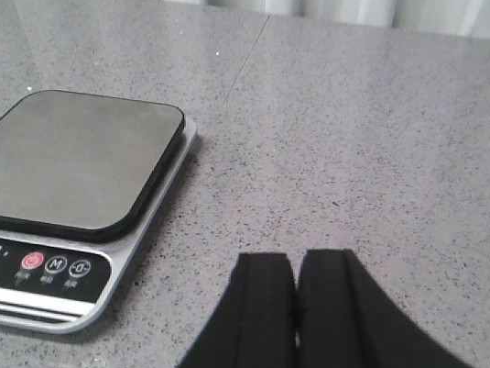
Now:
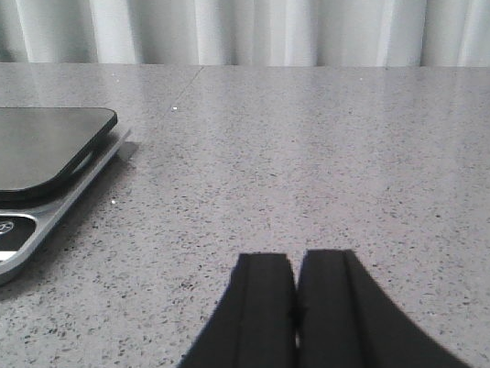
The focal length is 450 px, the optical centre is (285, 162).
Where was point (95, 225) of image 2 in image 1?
[163, 253]
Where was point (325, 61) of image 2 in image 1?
[402, 20]
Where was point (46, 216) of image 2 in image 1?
[119, 255]
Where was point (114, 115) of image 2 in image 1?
[182, 118]
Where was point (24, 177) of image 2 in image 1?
[99, 211]
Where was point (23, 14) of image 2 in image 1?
out of view
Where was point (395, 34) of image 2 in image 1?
[488, 1]
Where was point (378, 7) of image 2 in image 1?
out of view
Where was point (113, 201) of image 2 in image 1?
[179, 221]
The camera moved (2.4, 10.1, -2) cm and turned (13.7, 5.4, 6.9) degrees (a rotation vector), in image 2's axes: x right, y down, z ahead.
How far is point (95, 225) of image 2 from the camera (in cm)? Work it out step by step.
Same point in image 1: (163, 253)
Lens distortion: small
With the camera's turn undone = (163, 253) rotated by (-13.7, -5.4, -6.9) degrees = (123, 397)
Disparity in y = 397 - 225 = 172 px
Pixels from centre = 397 - 162 = 235 px
Depth = (focal length · move down - pixels from centre · move ahead) / disparity = (450 · 10.1 - 235 · (-2)) / 172 = (4545 - (-470)) / 172 = 5015 / 172 = 29.2 cm
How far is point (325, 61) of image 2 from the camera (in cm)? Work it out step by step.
Same point in image 1: (402, 20)
Lens distortion: small
With the camera's turn undone = (402, 20) rotated by (-13.7, -5.4, -6.9) degrees = (343, 124)
Disparity in y = 124 - 61 = 63 px
Pixels from centre = 124 - 162 = -38 px
Depth = (focal length · move down - pixels from centre · move ahead) / disparity = (450 · 10.1 - (-38) · (-2)) / 63 = (4545 - 76) / 63 = 4469 / 63 = 70.9 cm
